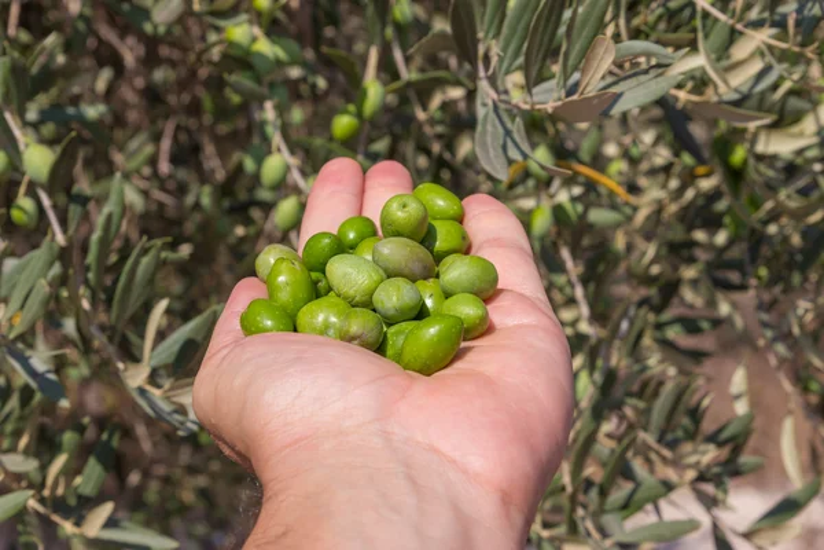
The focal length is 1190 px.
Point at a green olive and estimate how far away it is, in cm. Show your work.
Location: (431, 344)
Edge pixels: (405, 369), (459, 319)
Size in the image = √((459 - 405)² + (369 - 319)²) = 74 px
Real size ≈ 2.1 cm
Depth = focal length × real size / size in the image = 1190 × 2.1 / 74 = 33.8 cm
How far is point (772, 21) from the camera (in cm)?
37.1
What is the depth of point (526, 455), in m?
0.320
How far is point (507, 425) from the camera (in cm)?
31.9
